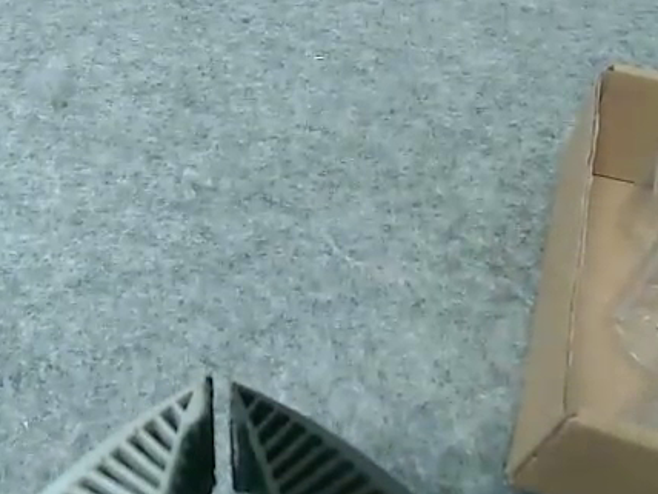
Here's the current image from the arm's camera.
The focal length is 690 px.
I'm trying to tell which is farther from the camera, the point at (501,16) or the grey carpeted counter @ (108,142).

point at (501,16)

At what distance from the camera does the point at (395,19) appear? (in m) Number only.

0.31

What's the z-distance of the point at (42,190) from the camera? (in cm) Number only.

26

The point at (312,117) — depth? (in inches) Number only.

11

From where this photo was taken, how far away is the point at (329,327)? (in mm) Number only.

233

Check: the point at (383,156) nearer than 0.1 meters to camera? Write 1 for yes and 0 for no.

0

